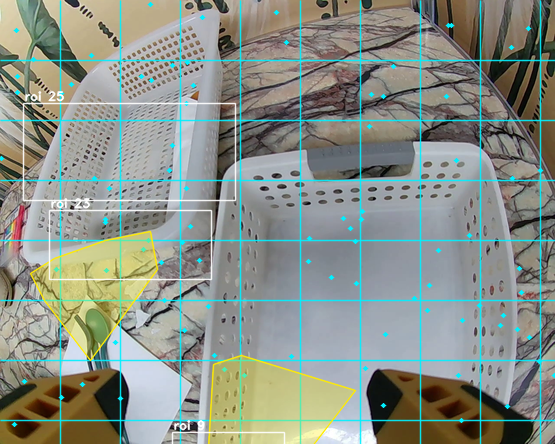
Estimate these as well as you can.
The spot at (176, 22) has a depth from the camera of 33.6cm.
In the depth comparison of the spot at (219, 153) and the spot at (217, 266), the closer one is the spot at (217, 266).
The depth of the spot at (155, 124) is 40.5cm.
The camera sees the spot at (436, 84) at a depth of 27.3cm.
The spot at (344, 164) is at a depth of 19.1cm.
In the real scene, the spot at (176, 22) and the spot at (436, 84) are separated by 37.0cm, point to point.
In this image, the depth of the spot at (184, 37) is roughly 35.4cm.
